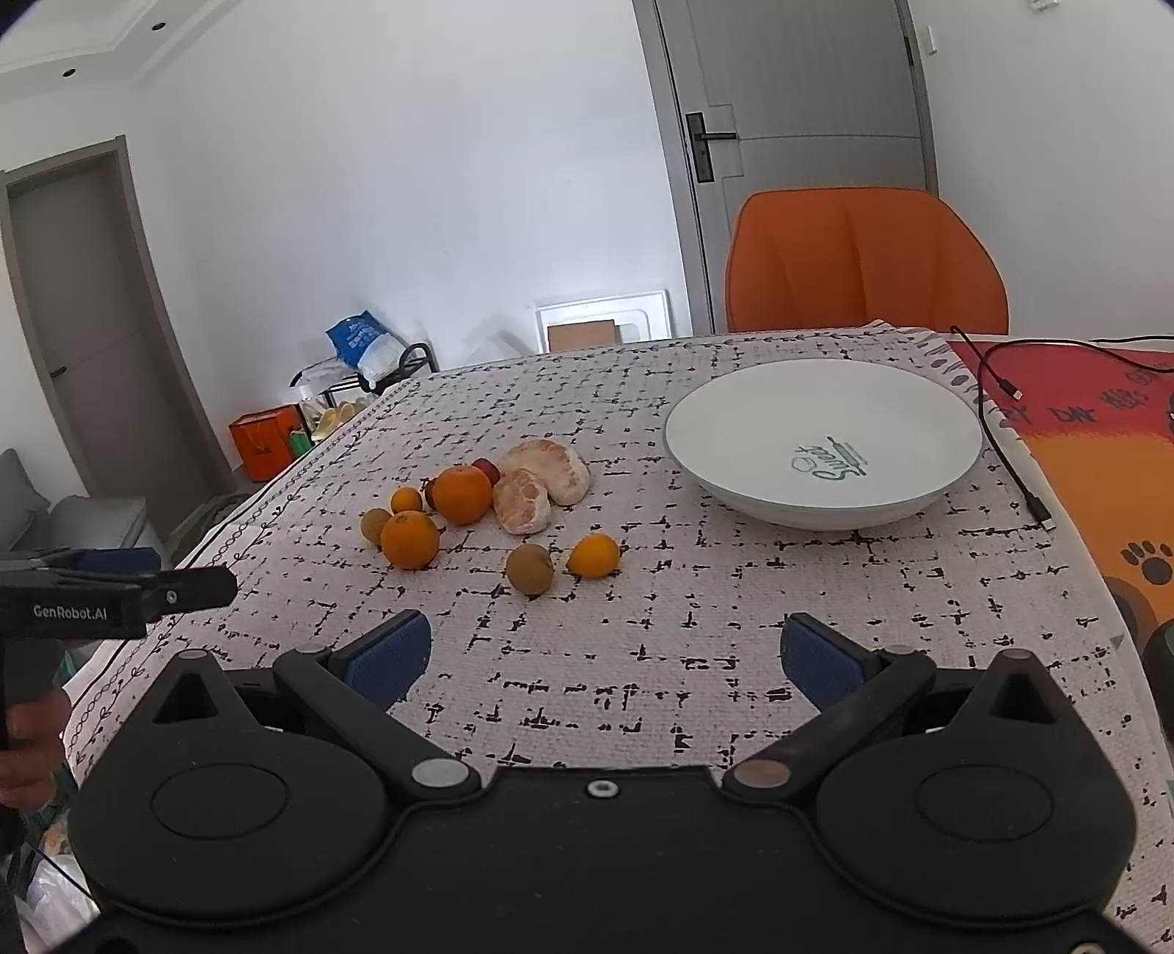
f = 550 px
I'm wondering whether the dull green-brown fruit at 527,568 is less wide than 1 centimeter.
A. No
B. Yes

A.

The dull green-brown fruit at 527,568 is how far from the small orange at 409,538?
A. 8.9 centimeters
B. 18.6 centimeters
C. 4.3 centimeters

A.

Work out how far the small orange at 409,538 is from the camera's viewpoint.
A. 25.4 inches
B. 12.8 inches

B.

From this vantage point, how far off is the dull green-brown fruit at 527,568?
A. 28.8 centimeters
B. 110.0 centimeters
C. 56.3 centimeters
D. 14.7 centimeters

A.

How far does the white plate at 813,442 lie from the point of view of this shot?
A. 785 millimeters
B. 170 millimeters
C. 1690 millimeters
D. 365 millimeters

D.

